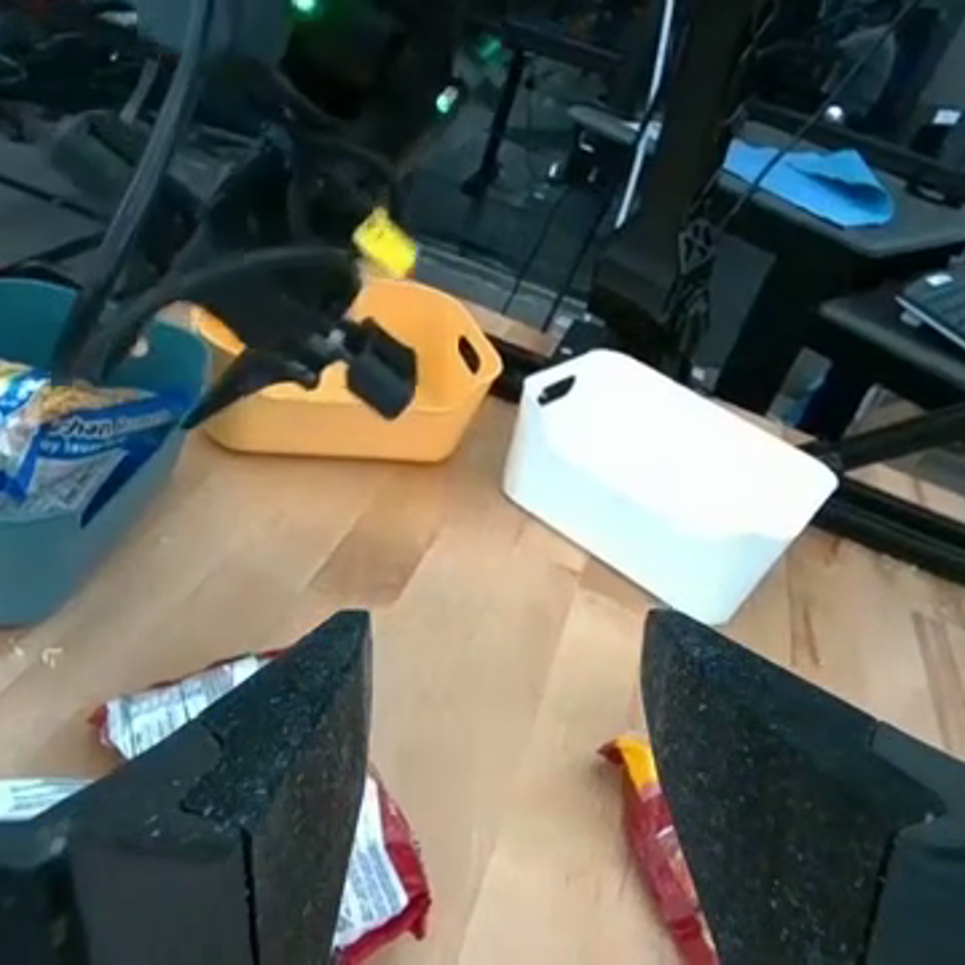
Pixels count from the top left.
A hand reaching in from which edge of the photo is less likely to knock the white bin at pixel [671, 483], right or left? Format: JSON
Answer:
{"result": "left"}
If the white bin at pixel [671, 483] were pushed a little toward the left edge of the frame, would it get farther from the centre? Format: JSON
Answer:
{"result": "no"}
